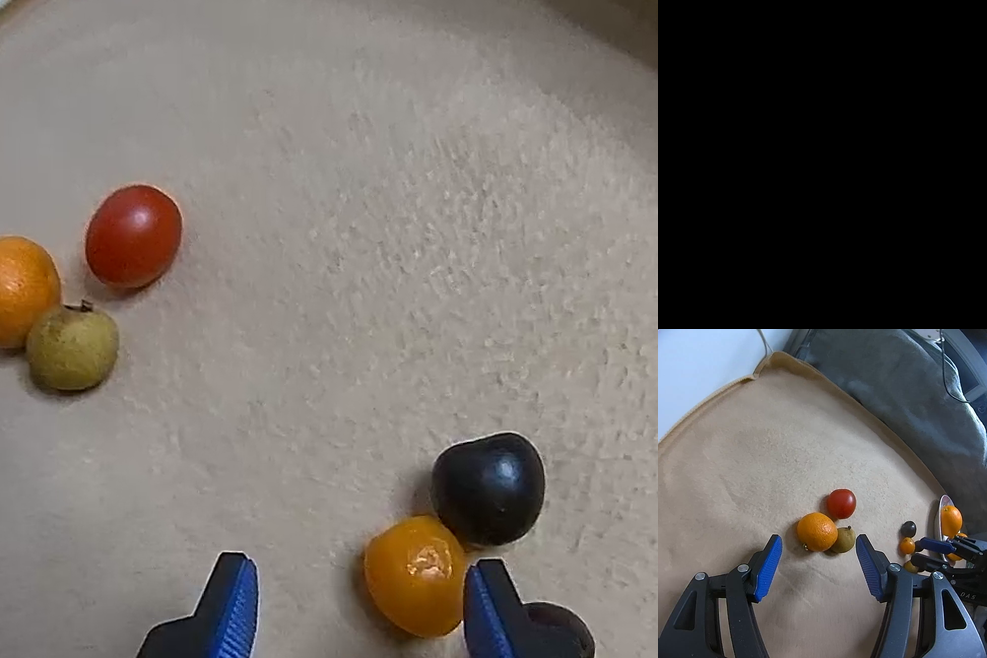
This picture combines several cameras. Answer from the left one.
From the image, the width of the dark round fruit located at (487, 488) is estimated at 27 millimetres.
Straight-line distance, the small orange fruit located at (412, 576) to the dark round fruit located at (487, 488): 26 millimetres.
Along the camera's viewing axis, the dark round fruit located at (487, 488) is 136 millimetres out.
